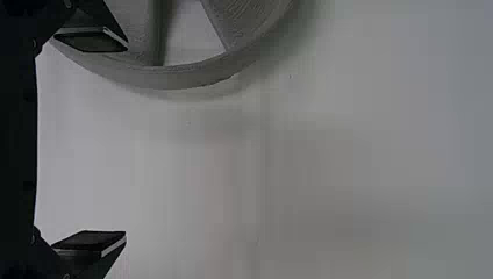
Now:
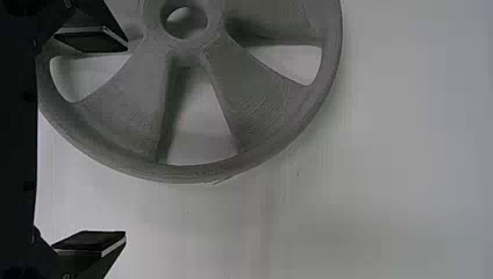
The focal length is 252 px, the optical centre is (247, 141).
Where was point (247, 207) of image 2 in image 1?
[244, 112]
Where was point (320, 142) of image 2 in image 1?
[307, 45]
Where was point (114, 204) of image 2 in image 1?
[116, 122]
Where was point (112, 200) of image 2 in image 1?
[114, 119]
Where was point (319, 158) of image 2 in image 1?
[308, 61]
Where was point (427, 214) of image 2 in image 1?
[417, 104]
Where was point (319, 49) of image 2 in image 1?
out of view
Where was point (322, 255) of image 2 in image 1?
[321, 150]
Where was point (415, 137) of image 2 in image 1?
[400, 33]
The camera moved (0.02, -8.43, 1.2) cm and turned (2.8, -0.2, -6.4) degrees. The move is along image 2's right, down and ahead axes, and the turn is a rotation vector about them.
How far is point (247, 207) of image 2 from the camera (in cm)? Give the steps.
Match in image 1: (244, 112)
Lens distortion: small
Corrected for the turn = (244, 112) rotated by (-2.8, 0.2, 6.4) degrees = (247, 124)
Parallax in y = 124 − 207 = -83 px
Pixels from centre = 124 − 141 = -17 px
Depth = (focal length × move down − pixels from centre × move ahead) ÷ parallax = (252 × (-8.43) − (-17) × 1.2) ÷ (-83) = (-2124.36 − (-20.4)) ÷ (-83) = -2103.96 ÷ (-83) = 25.3 cm
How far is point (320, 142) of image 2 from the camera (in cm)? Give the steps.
Match in image 1: (307, 45)
Lens distortion: small
Corrected for the turn = (307, 45) rotated by (-2.8, 0.2, 6.4) degrees = (316, 66)
Parallax in y = 66 − 142 = -76 px
Pixels from centre = 66 − 141 = -75 px
Depth = (focal length × move down − pixels from centre × move ahead) ÷ parallax = (252 × (-8.43) − (-75) × 1.2) ÷ (-76) = (-2124.36 − (-90)) ÷ (-76) = -2034.36 ÷ (-76) = 26.8 cm
